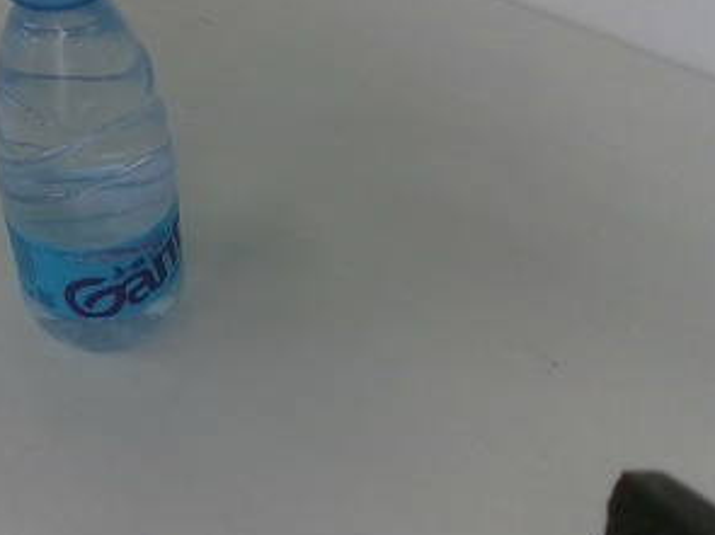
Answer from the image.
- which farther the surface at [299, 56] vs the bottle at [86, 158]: surface at [299, 56]
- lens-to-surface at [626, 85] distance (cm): 55
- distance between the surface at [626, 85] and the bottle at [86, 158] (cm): 30
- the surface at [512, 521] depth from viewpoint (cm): 38
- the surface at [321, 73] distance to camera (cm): 55
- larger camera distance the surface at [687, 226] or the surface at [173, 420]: surface at [687, 226]
